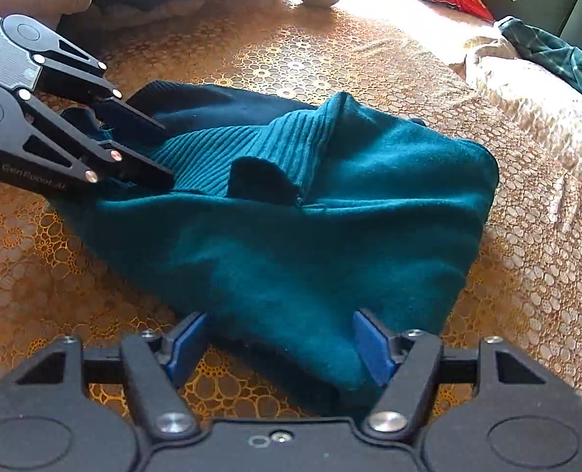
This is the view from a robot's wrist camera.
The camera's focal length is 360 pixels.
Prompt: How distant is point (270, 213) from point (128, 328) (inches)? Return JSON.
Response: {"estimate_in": 4.1}

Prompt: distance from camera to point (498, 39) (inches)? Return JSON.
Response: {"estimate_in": 29.4}

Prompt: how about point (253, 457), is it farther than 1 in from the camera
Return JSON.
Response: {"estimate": true}

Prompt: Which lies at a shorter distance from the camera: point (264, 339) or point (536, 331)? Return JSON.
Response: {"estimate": "point (264, 339)"}

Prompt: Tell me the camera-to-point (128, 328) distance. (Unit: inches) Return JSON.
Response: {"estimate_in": 7.1}

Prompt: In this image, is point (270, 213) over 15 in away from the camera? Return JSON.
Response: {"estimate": false}

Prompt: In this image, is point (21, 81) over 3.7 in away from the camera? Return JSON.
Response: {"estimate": true}

